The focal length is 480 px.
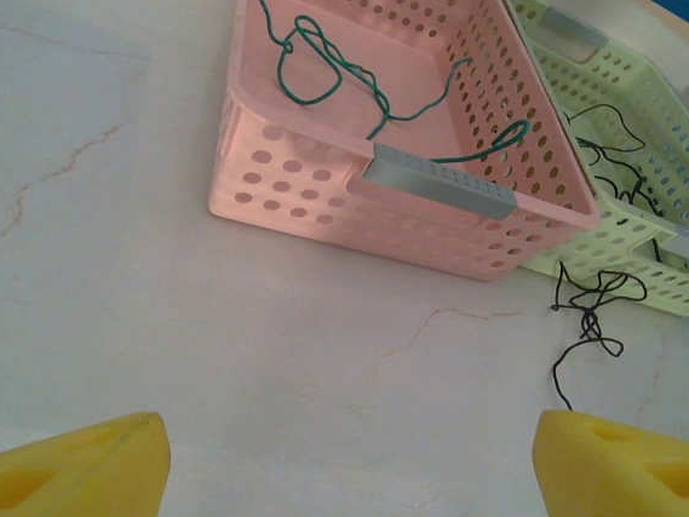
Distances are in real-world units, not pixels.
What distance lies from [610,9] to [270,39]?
34.5 centimetres

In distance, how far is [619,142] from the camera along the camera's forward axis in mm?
506

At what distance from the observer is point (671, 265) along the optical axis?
1.103 ft

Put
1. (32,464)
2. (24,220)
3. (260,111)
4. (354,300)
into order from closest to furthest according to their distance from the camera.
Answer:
(32,464)
(260,111)
(24,220)
(354,300)

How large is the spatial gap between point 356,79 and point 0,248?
11.01 inches

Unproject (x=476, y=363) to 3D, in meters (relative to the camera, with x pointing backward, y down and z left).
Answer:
(-0.274, 0.061, -0.076)

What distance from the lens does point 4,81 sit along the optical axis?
244 mm

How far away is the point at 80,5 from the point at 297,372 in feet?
0.890

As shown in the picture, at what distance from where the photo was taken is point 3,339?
180mm

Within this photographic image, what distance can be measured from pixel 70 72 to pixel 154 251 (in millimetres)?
127

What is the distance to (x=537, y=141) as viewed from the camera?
1.038 feet

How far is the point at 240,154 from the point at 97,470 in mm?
160

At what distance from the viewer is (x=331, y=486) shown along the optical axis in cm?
20.2

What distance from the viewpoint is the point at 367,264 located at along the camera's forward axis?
0.922ft

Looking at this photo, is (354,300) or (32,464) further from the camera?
(354,300)

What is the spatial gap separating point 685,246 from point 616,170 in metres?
0.219

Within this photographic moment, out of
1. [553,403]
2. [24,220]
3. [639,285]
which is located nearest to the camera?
[24,220]

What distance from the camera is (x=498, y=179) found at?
342 millimetres

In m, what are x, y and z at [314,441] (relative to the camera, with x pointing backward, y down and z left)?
(-0.209, 0.081, 0.013)

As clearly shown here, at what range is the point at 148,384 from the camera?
19.3cm

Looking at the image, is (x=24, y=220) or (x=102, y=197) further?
(x=102, y=197)

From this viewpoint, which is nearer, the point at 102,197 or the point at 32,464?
the point at 32,464

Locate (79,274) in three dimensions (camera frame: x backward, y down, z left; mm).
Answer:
(-206, 7, 116)
